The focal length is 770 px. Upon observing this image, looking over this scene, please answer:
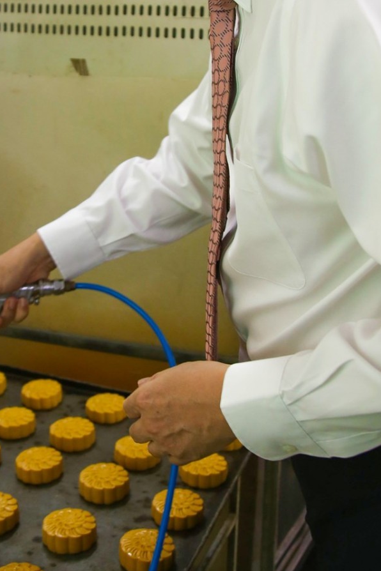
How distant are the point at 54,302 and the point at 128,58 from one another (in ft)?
1.93

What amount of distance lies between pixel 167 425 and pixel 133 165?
0.53 metres

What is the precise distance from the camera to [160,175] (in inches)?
50.2

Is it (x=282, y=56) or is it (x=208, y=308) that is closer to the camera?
(x=282, y=56)

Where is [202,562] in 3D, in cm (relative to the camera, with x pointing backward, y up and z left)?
(-122, -40, -1)

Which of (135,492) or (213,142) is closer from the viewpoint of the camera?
(213,142)

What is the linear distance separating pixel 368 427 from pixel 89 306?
1025mm

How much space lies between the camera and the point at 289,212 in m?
0.85

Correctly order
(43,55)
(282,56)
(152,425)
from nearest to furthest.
1. (282,56)
2. (152,425)
3. (43,55)

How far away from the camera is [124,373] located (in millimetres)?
1768

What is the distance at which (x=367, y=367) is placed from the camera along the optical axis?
0.76m

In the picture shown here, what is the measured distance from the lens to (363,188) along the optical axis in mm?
721

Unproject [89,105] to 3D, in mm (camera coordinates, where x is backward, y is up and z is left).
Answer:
(-1590, 381, 214)

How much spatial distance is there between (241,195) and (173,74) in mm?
690

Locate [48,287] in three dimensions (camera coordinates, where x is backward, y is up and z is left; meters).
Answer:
(-1.23, 0.00, 0.23)

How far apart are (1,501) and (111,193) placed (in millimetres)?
511

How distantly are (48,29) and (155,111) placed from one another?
0.30m

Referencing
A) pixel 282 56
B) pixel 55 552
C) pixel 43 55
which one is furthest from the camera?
pixel 43 55

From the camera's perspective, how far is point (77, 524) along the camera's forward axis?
117 centimetres

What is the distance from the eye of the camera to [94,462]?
136 centimetres

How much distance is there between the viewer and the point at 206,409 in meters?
0.88

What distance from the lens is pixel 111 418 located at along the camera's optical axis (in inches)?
57.2

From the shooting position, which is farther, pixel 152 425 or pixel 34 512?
pixel 34 512
